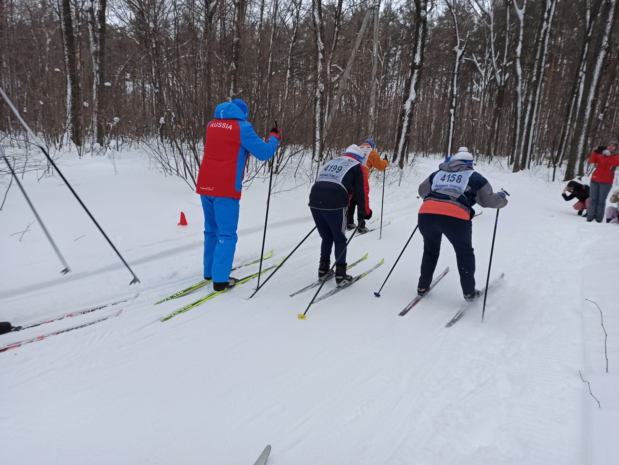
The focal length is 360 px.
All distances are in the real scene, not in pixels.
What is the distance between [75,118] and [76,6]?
529 centimetres

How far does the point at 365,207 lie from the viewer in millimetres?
4602

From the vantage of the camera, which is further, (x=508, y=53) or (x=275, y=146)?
(x=508, y=53)

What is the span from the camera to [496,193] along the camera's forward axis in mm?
3834

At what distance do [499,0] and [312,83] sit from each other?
18.6 metres

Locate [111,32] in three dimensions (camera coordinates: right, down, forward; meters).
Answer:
(-8.04, -8.13, 14.47)

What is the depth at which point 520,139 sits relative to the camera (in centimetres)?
1677

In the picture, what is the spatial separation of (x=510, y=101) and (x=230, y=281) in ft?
87.9

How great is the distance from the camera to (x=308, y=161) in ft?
44.7

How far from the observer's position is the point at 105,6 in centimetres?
1179

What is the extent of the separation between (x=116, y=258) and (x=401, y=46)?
868 inches

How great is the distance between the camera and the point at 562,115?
20.2 m

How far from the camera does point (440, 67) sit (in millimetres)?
26609

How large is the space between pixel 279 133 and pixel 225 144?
0.66 metres

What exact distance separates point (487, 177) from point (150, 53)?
14.2 meters

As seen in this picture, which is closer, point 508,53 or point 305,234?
point 305,234

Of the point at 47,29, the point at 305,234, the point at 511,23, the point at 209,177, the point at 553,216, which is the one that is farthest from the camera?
the point at 511,23

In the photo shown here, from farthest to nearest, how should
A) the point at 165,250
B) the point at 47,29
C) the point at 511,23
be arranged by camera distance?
the point at 511,23 → the point at 47,29 → the point at 165,250

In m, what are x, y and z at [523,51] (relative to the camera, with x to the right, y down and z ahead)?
(12.18, -10.29, 20.23)

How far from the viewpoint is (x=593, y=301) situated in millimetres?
3953

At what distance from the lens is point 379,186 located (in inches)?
457

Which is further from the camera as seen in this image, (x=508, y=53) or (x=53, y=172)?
(x=508, y=53)

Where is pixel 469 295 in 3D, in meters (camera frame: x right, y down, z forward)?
(1.85, 0.73, 4.10)
